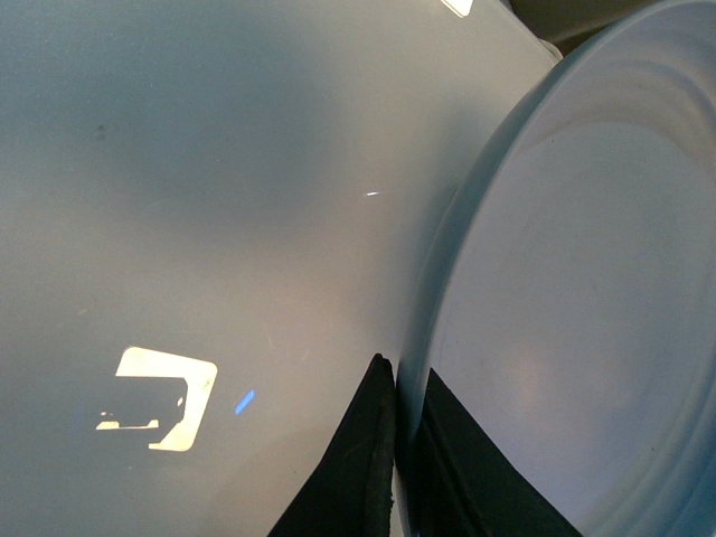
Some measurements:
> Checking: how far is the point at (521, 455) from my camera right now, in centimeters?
That's 14.2 cm.
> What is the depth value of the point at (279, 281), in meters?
Estimated at 0.393 m.
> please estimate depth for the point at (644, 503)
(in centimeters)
Estimated at 17.8 cm.
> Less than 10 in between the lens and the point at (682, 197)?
Yes.
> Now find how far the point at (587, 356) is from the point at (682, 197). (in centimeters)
I'd say 6.8 cm.
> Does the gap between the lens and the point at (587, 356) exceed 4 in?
Yes.
